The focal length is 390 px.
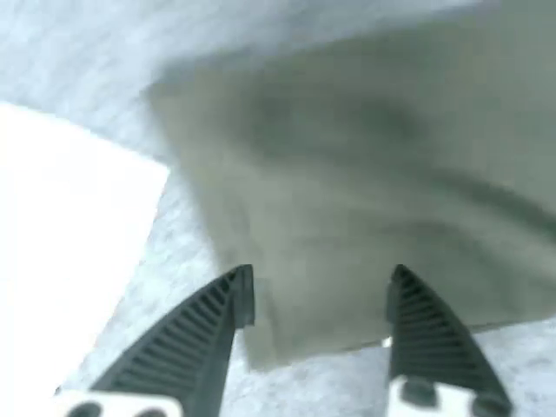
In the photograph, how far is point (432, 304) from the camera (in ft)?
0.342

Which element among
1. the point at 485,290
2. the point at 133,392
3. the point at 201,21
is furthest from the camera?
the point at 485,290

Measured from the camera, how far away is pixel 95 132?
159 mm

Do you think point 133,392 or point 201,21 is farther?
point 201,21

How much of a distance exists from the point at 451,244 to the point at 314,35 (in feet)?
0.370

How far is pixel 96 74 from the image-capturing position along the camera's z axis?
0.489ft

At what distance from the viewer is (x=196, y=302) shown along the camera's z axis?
0.365 ft

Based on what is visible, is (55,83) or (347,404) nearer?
(55,83)

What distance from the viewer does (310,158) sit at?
16.5cm

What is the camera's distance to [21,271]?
187mm

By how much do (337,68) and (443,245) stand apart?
0.316ft

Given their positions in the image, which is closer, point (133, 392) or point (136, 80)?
point (133, 392)

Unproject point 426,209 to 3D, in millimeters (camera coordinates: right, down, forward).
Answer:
(68, 2, 174)

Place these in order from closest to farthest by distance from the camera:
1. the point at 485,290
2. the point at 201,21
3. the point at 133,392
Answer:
the point at 133,392 < the point at 201,21 < the point at 485,290

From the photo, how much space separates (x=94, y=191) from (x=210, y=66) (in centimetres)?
7.2

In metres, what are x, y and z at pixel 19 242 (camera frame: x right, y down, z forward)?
(-0.114, 0.017, 0.180)

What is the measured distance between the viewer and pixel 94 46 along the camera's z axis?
144mm

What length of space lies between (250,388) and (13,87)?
179 mm

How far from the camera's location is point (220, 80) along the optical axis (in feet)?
0.492

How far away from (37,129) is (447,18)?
156 millimetres

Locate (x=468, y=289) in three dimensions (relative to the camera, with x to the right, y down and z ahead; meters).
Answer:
(0.099, 0.042, 0.200)

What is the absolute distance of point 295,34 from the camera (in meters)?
0.140
